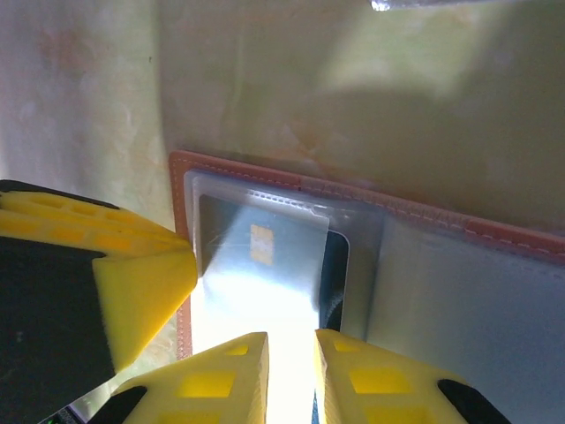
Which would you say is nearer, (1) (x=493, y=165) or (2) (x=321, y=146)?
(1) (x=493, y=165)

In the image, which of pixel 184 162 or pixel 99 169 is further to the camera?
pixel 99 169

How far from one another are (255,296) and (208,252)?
0.03 meters

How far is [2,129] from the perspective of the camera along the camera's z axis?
0.780ft

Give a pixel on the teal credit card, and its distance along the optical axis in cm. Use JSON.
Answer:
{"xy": [257, 256], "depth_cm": 11.4}

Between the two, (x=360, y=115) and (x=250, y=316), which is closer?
(x=360, y=115)

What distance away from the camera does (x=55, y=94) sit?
0.18 m

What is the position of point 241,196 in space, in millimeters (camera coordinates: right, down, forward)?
(-14, -5, 110)

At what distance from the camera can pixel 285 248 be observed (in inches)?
4.16

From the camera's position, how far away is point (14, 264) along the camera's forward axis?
0.08 metres

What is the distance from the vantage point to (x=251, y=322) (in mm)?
126

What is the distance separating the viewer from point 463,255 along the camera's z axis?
75 mm

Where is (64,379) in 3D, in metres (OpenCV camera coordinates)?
(-0.058, 0.044, 0.090)

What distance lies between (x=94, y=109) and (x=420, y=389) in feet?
0.55

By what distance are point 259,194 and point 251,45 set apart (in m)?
0.04

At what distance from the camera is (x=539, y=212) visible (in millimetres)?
66

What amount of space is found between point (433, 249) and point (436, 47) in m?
0.04

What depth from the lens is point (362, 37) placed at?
7.7 cm
